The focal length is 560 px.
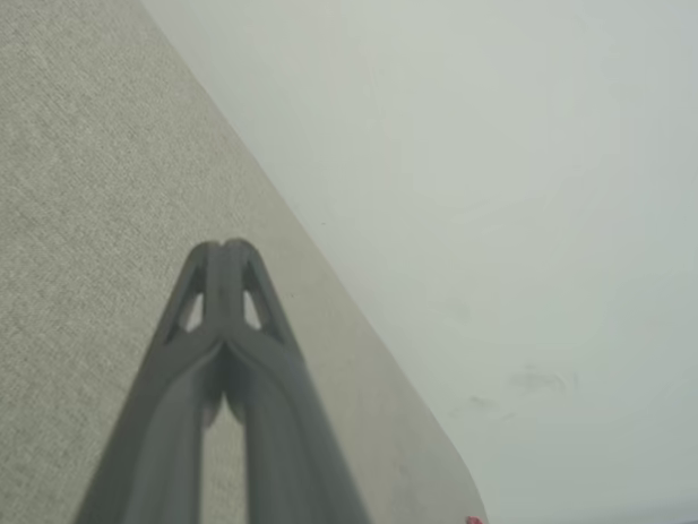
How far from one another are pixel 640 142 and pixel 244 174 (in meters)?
0.502

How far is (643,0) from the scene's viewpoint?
58.1cm

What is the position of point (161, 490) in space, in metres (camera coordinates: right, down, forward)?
(-0.021, 0.025, 0.060)

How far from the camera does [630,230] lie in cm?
75.7

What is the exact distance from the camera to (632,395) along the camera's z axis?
0.957 metres

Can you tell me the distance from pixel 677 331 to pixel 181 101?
2.622 feet

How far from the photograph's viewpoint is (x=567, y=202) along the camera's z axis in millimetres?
726

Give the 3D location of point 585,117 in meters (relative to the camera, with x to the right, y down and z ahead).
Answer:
(0.262, -0.164, 0.657)

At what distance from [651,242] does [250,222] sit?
60.1 centimetres

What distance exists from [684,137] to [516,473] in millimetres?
672

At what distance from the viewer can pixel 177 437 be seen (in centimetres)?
6.6

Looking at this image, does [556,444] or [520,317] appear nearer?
[520,317]

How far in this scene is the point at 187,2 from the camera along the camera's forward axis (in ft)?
1.769

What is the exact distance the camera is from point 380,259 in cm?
76.9

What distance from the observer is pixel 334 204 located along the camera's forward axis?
2.322 feet

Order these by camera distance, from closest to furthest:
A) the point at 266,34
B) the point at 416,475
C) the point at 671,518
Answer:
the point at 416,475
the point at 266,34
the point at 671,518

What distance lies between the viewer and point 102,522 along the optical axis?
0.180ft

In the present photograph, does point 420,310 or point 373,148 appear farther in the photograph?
point 420,310

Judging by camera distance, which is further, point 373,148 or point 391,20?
point 373,148

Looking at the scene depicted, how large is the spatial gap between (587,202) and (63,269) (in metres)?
0.665

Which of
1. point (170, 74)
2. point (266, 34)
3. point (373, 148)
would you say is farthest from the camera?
point (373, 148)

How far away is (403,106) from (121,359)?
0.493 m

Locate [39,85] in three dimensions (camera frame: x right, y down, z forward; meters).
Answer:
(-0.138, -0.079, 0.223)
